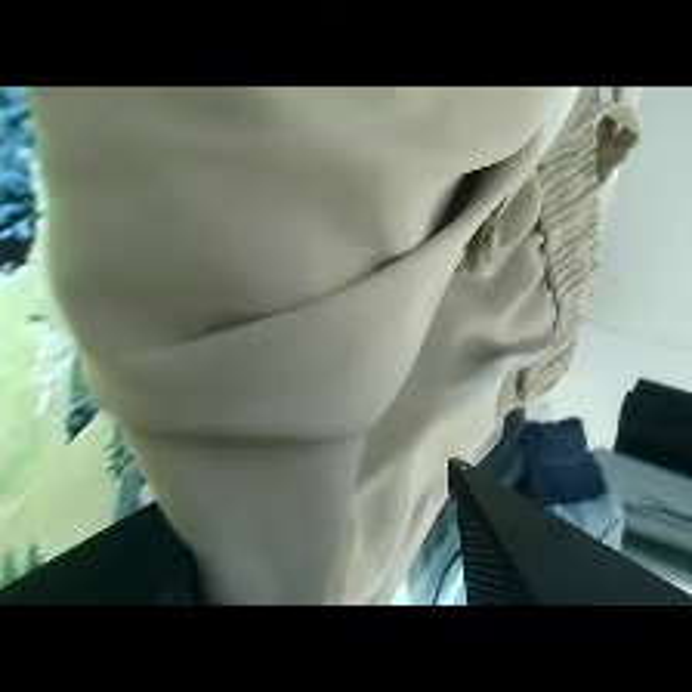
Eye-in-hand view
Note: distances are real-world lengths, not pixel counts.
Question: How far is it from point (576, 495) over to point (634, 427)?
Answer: About 0.61 meters.

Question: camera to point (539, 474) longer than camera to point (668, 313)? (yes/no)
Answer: No

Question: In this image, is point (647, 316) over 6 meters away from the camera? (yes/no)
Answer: No

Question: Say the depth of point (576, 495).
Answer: Depth: 0.90 meters.

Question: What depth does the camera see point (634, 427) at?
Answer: Roughly 1.44 meters from the viewpoint.

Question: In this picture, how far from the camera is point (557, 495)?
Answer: The depth is 0.89 meters.

